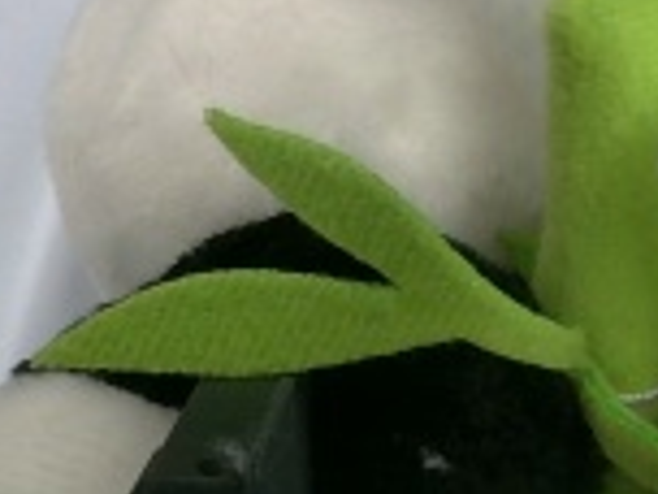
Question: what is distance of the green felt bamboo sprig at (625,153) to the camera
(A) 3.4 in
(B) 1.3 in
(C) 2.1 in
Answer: (A) 3.4 in

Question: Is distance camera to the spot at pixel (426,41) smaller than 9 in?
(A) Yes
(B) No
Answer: (A) Yes

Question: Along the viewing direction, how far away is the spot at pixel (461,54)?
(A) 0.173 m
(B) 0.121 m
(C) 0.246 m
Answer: (B) 0.121 m

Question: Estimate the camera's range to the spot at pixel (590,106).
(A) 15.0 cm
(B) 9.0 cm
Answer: (B) 9.0 cm

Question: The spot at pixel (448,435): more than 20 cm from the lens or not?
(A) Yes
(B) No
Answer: (B) No

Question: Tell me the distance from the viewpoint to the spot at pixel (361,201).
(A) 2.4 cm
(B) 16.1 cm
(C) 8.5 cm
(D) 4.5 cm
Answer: (C) 8.5 cm

